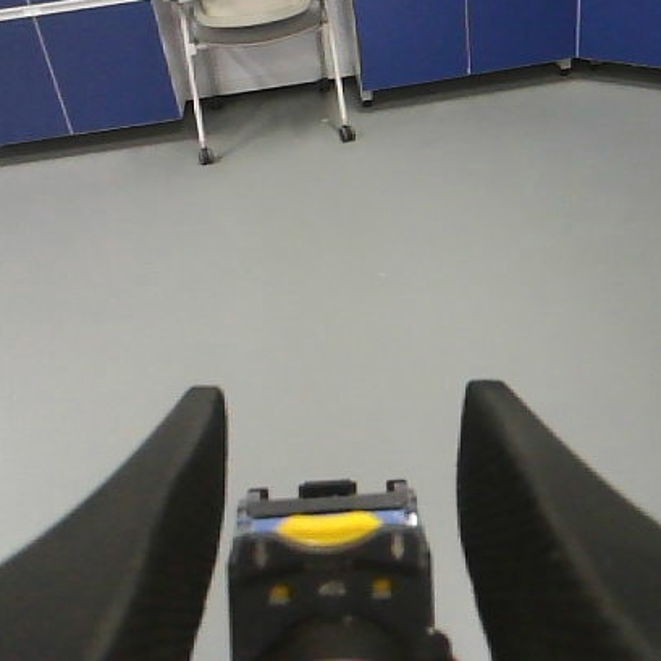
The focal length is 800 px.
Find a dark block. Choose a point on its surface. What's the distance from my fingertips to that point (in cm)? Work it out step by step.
Where the fingertips would meet: pixel (348, 436), depth ≈ 12.0 cm
Dark block: pixel (328, 556), depth ≈ 11.3 cm
Forward = object depth - fingertip depth = 11.3 - 12.0 = -0.7 cm
Right of the fingertips ≈ -0.3 cm
Down from the fingertips ≈ 1.5 cm
Distance = √(forward² + right² + down²) = √((-0.7)² + (-0.3)² + 1.5²) = 1.7 cm
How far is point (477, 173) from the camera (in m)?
2.378
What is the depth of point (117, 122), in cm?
287.7
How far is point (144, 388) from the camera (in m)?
1.719
